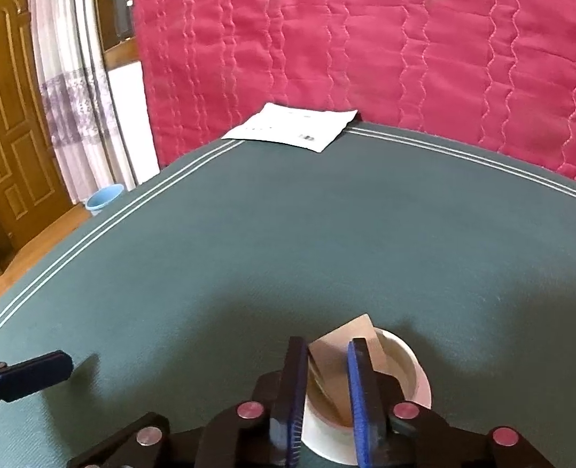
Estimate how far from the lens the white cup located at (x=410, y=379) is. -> around 11.9 centimetres
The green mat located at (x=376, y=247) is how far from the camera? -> around 21.4 centimetres
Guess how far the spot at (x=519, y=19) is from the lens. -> around 22.0 centimetres
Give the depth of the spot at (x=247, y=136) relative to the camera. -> around 39.5 centimetres
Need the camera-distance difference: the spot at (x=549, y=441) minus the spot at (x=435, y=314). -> around -7.3 centimetres
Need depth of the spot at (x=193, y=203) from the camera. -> around 29.4 centimetres
